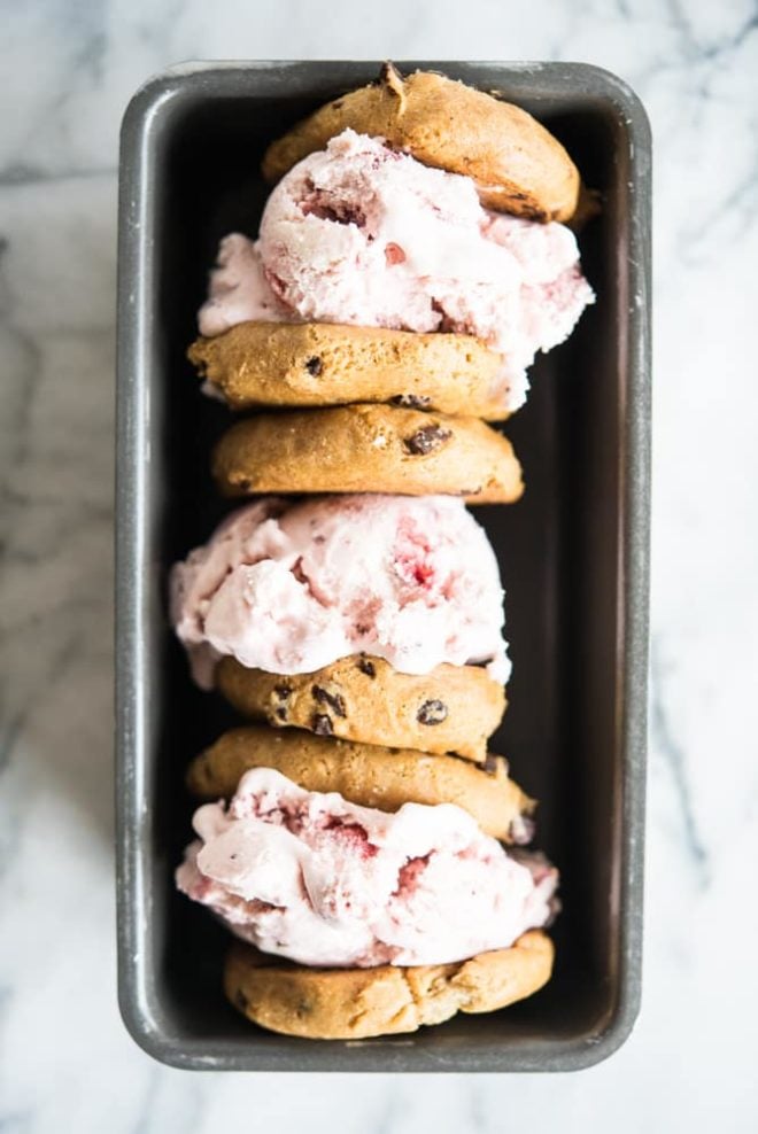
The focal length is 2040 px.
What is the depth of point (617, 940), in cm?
45.7
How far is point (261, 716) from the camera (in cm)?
46.9
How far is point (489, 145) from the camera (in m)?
0.445
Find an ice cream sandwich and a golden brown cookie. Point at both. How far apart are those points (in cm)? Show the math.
Ice cream sandwich: at (387, 285), depth ~ 44.8 cm
Golden brown cookie: at (366, 774), depth ~ 45.9 cm
Gap in the image plane ~ 10.9 cm
Depth gap = 45.9 - 44.8 = 1.1 cm
Total distance = sqrt(gap in the image plane**2 + depth gap**2) = sqrt(10.9**2 + 1.1**2) = 11.0 cm
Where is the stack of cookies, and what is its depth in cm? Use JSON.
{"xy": [372, 560], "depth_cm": 45.3}
